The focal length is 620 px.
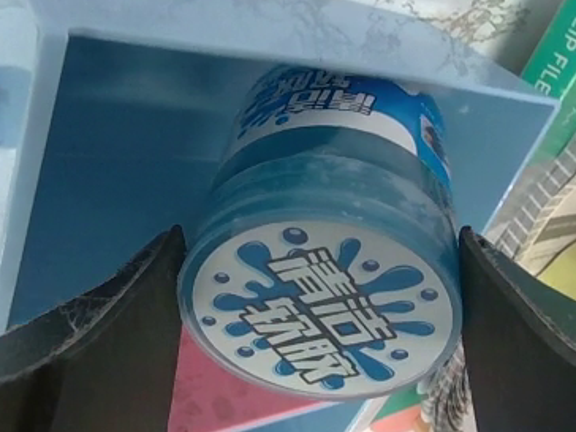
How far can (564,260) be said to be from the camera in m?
0.36

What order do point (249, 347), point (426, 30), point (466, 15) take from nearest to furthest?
point (249, 347)
point (426, 30)
point (466, 15)

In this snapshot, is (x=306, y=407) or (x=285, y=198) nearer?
(x=285, y=198)

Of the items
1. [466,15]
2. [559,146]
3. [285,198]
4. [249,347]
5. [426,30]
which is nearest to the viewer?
[285,198]

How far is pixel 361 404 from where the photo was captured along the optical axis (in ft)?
0.93

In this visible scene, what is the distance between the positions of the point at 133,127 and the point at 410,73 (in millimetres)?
98

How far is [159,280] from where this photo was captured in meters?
0.12

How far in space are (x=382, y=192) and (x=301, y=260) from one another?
2.1cm

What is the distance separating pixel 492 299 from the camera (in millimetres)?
111

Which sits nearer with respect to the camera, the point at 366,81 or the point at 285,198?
the point at 285,198

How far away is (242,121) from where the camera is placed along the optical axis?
158 millimetres

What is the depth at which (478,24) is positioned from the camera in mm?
261

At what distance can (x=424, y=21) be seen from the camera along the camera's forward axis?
0.802ft

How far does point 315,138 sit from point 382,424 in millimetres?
367

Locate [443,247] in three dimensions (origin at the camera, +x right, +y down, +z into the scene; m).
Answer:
(0.032, 0.006, 0.127)

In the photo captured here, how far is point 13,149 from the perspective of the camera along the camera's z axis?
0.11 metres

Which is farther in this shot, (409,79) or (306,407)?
(306,407)

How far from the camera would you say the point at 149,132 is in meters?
0.21

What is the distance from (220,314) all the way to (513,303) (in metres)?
0.07

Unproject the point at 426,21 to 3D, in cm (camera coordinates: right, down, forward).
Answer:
(5.7, -8.0, 24.5)

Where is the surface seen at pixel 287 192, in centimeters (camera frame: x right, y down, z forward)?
(0.0, -0.5, 12.2)

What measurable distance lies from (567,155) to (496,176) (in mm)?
89

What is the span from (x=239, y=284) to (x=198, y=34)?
0.05 m
